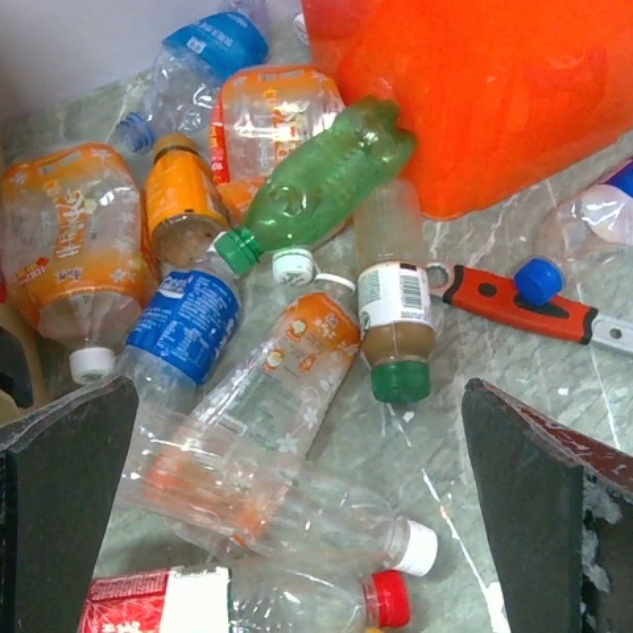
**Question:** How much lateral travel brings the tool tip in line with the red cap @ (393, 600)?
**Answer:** My estimate is 0.049 meters to the right.

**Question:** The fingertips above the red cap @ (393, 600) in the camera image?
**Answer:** Yes.

